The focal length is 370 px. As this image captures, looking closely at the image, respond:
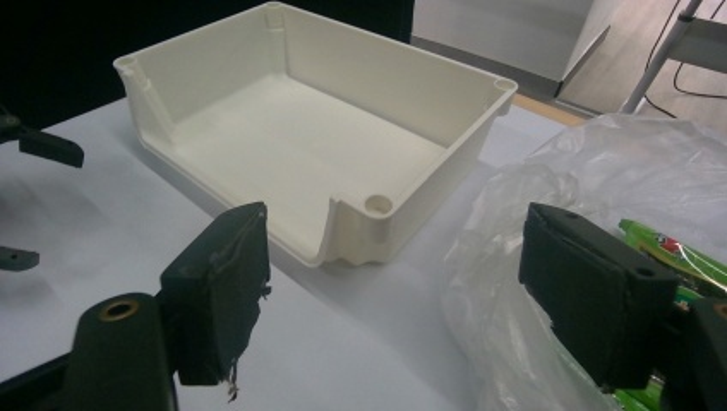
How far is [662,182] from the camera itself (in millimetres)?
269

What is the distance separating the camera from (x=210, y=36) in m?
0.38

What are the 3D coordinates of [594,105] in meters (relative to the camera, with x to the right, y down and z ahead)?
(0.991, -0.428, 1.586)

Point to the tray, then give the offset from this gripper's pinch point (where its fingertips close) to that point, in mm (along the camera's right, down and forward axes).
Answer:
(318, 127), offset (-55, -87, 276)

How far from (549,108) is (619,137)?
0.20 meters

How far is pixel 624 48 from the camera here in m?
1.92

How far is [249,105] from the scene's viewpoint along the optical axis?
413mm

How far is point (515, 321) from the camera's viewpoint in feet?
0.60

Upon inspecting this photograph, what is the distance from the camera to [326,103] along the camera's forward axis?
0.42 m

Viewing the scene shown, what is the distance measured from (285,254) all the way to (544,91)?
167.1 cm

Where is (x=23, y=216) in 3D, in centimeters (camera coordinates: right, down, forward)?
(-27.9, 1.0, 30.4)

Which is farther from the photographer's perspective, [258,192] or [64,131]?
[64,131]

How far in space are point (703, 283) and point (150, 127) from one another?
44.5 cm

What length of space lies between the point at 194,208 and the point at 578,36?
1.64 metres

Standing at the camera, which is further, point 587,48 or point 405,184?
point 587,48

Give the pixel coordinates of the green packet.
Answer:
(678, 257)

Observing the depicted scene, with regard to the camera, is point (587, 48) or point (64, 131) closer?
point (64, 131)

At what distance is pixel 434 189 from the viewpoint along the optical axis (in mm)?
259

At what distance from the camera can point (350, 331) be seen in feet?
0.80
